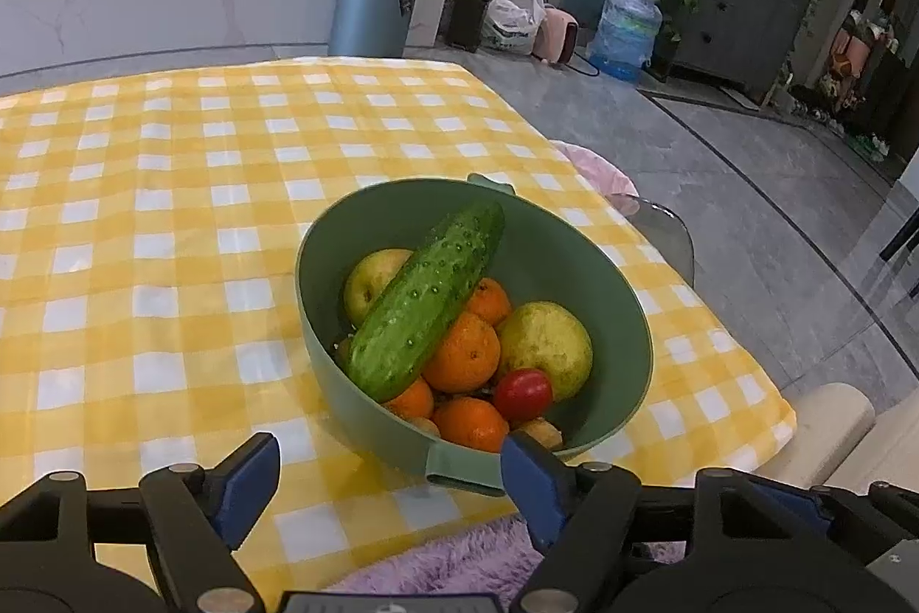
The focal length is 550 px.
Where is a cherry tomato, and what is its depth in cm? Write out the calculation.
Pixel: (524, 397)
Edge pixels: (502, 415), (545, 373)
Apparent size = √((545 − 502)² + (415 − 373)²) = 60 px
Real size ≈ 3.1 cm
Depth = focal length × real size / apparent size = 550 × 3.1 / 60 = 28.4 cm
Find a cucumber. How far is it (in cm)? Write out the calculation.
Pixel: (425, 296)
Edge pixels: (396, 275), (457, 316)
Apparent size = √((457 − 396)² + (316 − 275)²) = 73 px
Real size ≈ 3.4 cm
Depth = focal length × real size / apparent size = 550 × 3.4 / 73 = 25.6 cm
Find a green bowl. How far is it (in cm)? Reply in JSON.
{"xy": [544, 260], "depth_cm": 34.5}
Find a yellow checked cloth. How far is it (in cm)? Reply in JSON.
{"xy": [37, 283], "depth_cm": 32.1}
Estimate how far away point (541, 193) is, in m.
0.51
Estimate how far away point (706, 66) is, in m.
2.36
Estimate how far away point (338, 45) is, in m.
1.60
